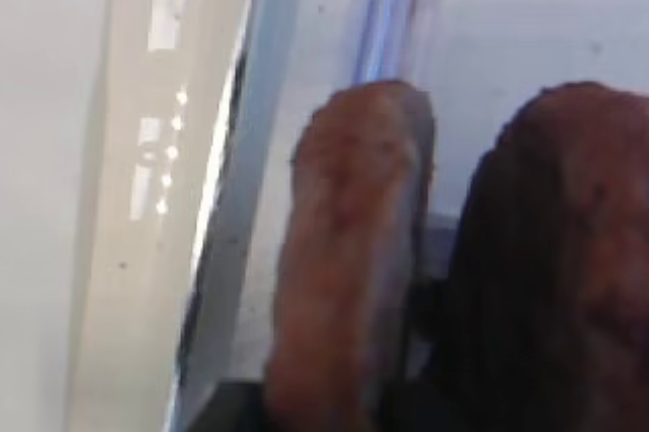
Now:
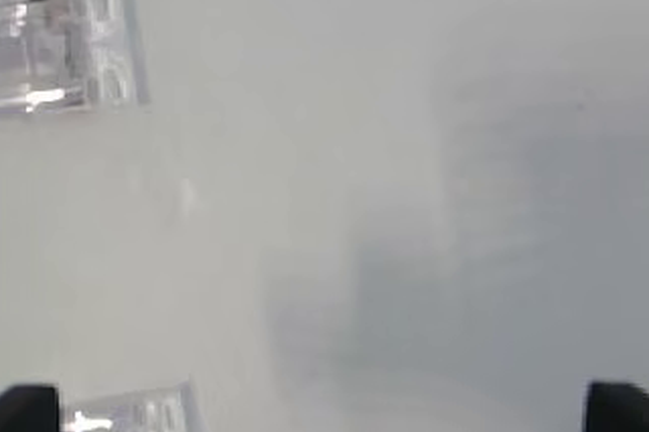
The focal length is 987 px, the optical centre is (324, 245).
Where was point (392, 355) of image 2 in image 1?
out of view
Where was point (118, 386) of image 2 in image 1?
out of view
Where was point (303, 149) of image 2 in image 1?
out of view
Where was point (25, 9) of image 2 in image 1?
out of view
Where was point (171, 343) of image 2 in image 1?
out of view
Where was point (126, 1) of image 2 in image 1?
out of view
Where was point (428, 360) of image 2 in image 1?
out of view
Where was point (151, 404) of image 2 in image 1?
out of view
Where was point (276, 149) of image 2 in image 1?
out of view
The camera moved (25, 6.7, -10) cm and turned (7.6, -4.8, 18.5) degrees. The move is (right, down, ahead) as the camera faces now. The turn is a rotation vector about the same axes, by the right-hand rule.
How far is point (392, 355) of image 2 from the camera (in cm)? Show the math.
Match in image 1: out of view, so can't triangulate
Depth by eye ~ 29.8 cm
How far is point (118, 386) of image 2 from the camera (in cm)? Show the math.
Match in image 1: out of view, so can't triangulate
Depth by eye ~ 29.7 cm
